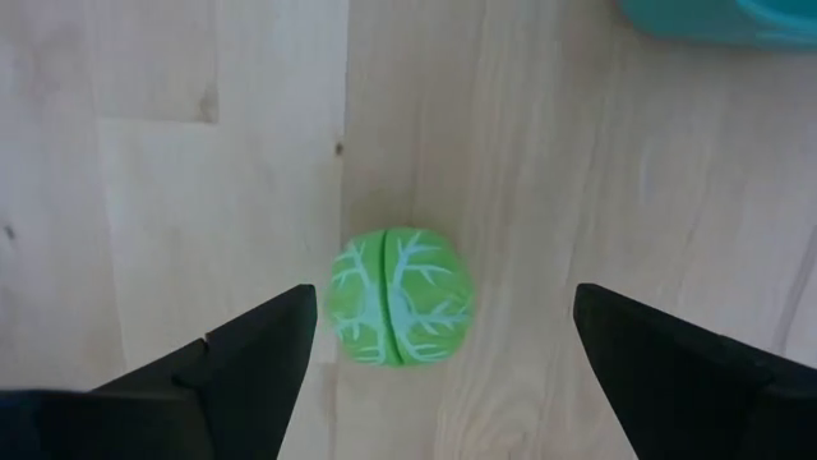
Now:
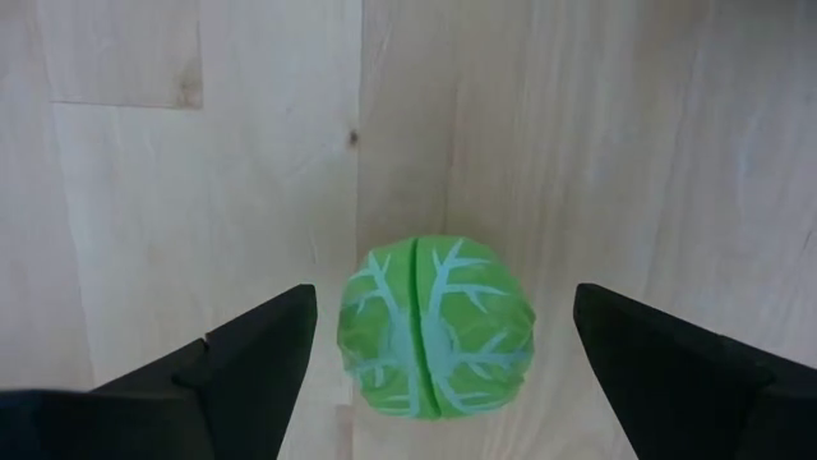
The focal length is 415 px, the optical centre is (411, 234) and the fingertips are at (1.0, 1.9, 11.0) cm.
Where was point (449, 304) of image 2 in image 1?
[407, 279]
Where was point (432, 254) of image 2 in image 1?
[397, 242]
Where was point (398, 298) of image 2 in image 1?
[371, 274]
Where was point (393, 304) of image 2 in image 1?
[367, 279]
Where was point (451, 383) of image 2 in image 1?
[408, 338]
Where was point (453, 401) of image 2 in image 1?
[411, 351]
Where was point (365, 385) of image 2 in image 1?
[345, 339]
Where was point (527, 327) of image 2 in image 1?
[466, 297]
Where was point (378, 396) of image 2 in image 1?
[354, 348]
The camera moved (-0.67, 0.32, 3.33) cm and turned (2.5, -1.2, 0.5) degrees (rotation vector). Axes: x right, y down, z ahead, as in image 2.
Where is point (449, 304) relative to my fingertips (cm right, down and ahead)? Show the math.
Match in image 1: (407, 279)
Lens distortion: small
With the camera's turn undone = (407, 279) rotated by (-2.5, 1.2, -0.5) degrees = (416, 297)
Disparity in x = 416 − 449 = -33 px
Pixels from centre = 416 − 411 = 5 px
Depth = (focal length × move right − pixels from centre × move ahead) ÷ disparity = (415 × (-0.67) − 5 × 3.33) ÷ (-33) = (-278.05 − 16.65) ÷ (-33) = -294.7 ÷ (-33) = 8.9 cm
Right of the camera = (x − centre x) × depth ÷ focal length = (449 − 411) × 8.9 ÷ 415 = 0.8 cm
Down from the camera = (y − centre y) × depth ÷ focal length = (304 − 234) × 8.9 ÷ 415 = 1.5 cm
From the fingertips = (right, down, depth) − fingertips = (0.8, 1.5, 8.9) − (1.0, 1.9, 11.0) = (-0.2, -0.4, -2.1) cm
Between the fingers? maybe
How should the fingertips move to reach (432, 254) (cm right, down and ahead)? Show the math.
Match in image 1: (397, 242)
Lens distortion: small
With the camera's turn undone = (397, 242) rotated by (-2.5, 1.2, -0.5) degrees = (406, 260)
Disparity in x = 406 − 432 = -26 px
Pixels from centre = 406 − 411 = -5 px
Depth = (focal length × move right − pixels from centre × move ahead) ÷ disparity = (415 × (-0.67) − (-5) × 3.33) ÷ (-26) = (-278.05 − (-16.65)) ÷ (-26) = -261.4 ÷ (-26) = 10.1 cm
Right of the camera = (x − centre x) × depth ÷ focal length = (432 − 411) × 10.1 ÷ 415 = 0.5 cm
Down from the camera = (y − centre y) × depth ÷ focal length = (254 − 234) × 10.1 ÷ 415 = 0.5 cm
From the fingertips = (right, down, depth) − fingertips = (0.5, 0.5, 10.1) − (1.0, 1.9, 11.0) = (-0.5, -1.4, -0.9) cm
Between the fingers? maybe
